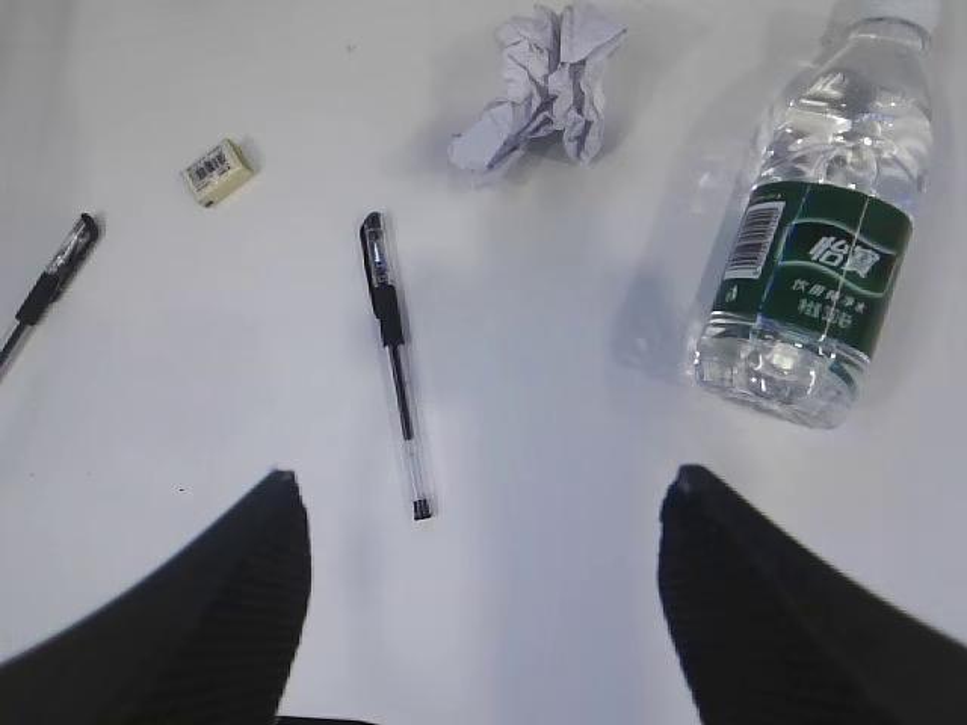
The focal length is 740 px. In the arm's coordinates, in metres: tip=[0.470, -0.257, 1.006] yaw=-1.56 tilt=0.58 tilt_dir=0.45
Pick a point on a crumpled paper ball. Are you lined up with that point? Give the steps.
Crumpled paper ball: at (544, 89)
Spot straight below the gripper: (602, 433)
Offset right in the picture ≈ -0.018 m
Offset up in the picture ≈ 0.149 m
Picture right, in the arm's axes = (cos(yaw), sin(yaw)) = (cos(-1.56), sin(-1.56)) = (0.011, -1.000)
Picture up, in the arm's axes = (-sin(yaw), cos(yaw)) = (1.000, 0.011)
Move = offset right × picture right + offset up × picture up = -0.018 × (0.011, -1.000) + 0.149 × (1.000, 0.011) = (0.149, 0.020) m
Goal = tip + move = (0.470, -0.257) + (0.149, 0.020) = (0.619, -0.237) m
Length of the move = √(0.149² + 0.020²) = 0.150 m
Lined up (within 0.02 m)? 0.150 ≥ 0.02, so no
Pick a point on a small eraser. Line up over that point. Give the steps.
Small eraser: at (213, 169)
Spot straight below the gripper: (602, 433)
Offset right in the picture ≈ -0.200 m
Offset up in the picture ≈ 0.138 m
Picture right, in the arm's axes = (cos(yaw), sin(yaw)) = (cos(-1.56), sin(-1.56)) = (0.011, -1.000)
Picture up, in the arm's axes = (-sin(yaw), cos(yaw)) = (1.000, 0.011)
Move = offset right × picture right + offset up × picture up = -0.200 × (0.011, -1.000) + 0.138 × (1.000, 0.011) = (0.136, 0.202) m
Goal = tip + move = (0.470, -0.257) + (0.136, 0.202) = (0.606, -0.055) m
Length of the move = √(0.136² + 0.202²) = 0.244 m
Already lined up (within 0.02 m)? 0.244 ≥ 0.02, so no
